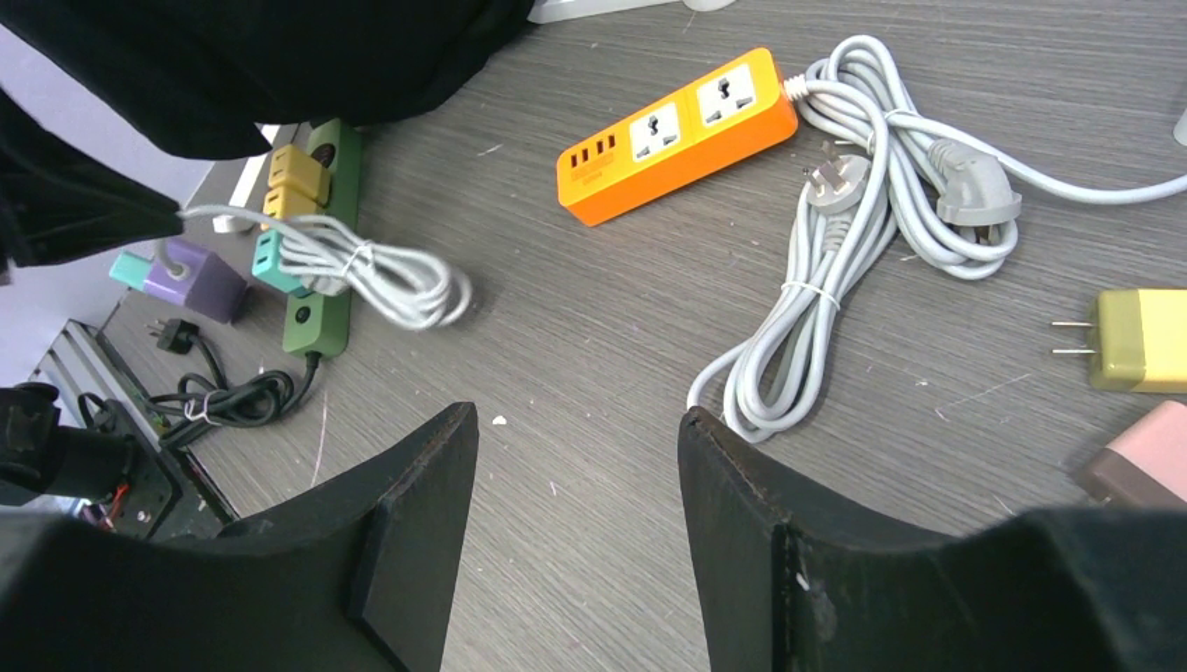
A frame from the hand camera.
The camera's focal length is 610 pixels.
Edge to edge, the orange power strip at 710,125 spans 2.2 inches.
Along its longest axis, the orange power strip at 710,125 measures 6.2 inches.
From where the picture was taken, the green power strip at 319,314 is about 19.6 inches away.
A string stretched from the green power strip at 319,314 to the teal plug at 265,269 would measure 2.1 inches.
